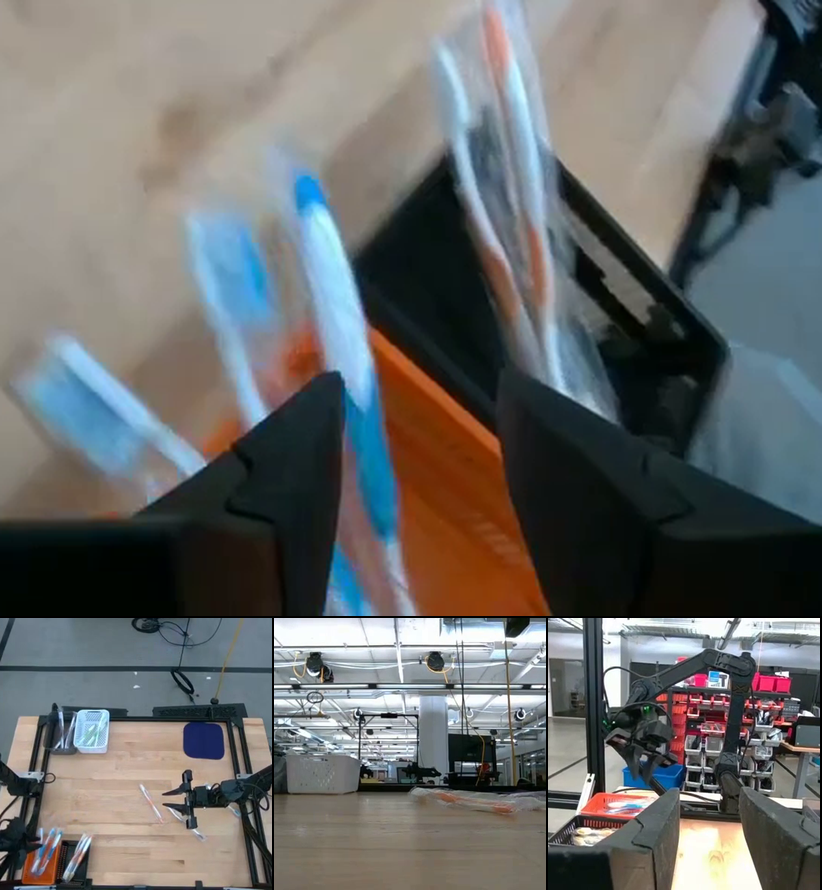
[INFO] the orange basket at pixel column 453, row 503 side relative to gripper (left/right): Right
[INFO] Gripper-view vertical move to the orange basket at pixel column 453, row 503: Down
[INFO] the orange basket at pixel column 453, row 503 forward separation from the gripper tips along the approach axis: 87 millimeters
